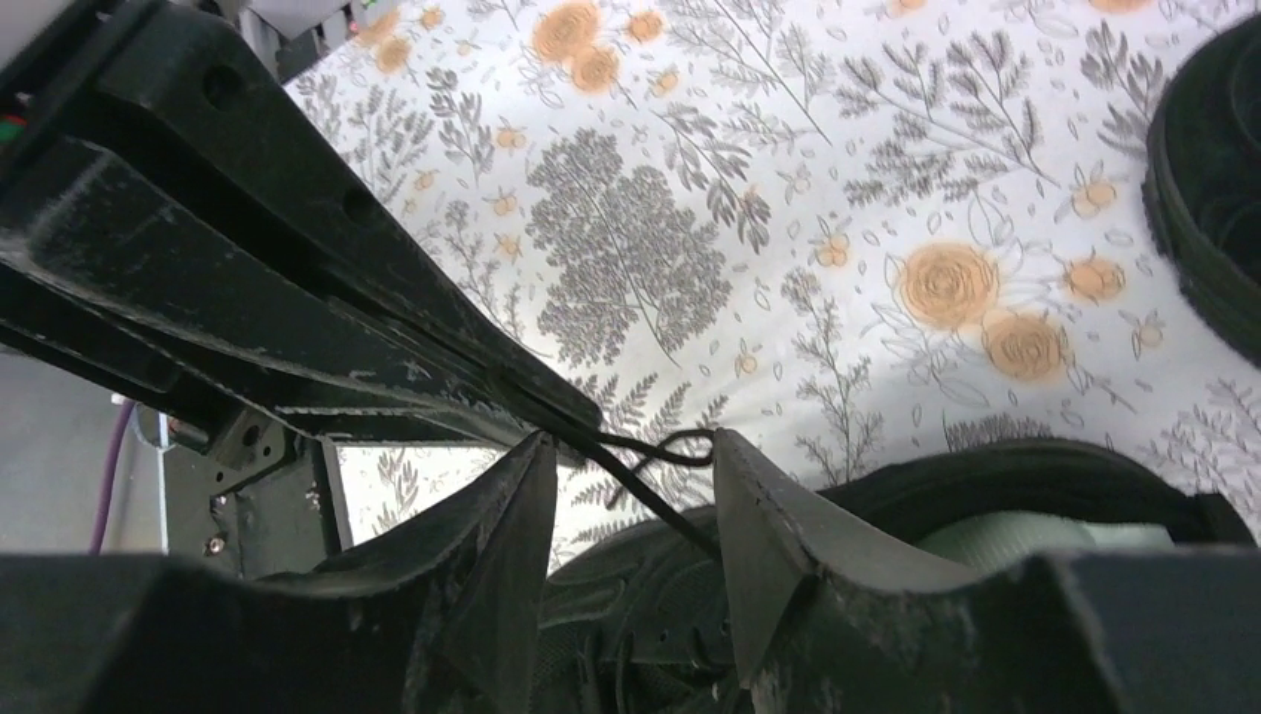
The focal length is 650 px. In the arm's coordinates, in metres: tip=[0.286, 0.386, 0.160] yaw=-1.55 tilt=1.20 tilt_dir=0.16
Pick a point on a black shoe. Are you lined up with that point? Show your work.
Black shoe: at (637, 655)
Going straight down, the gripper lands at: (757, 501)
Gap right in the picture ≈ -0.029 m
Gap up in the picture ≈ -0.055 m
Picture right, in the arm's axes = (cos(yaw), sin(yaw)) = (cos(-1.55), sin(-1.55)) = (0.021, -1.000)
Picture up, in the arm's axes = (-sin(yaw), cos(yaw)) = (1.000, 0.021)
Move = gap right × picture right + gap up × picture up = -0.029 × (0.021, -1.000) + (-0.055) × (1.000, 0.021) = (-0.056, 0.028) m
Target = tip + move = (0.286, 0.386) + (-0.056, 0.028) = (0.230, 0.414) m
Length of the move = √((-0.056)² + 0.028²) = 0.063 m
Lined up (within 0.02 m)? 0.063 ≥ 0.02, so no
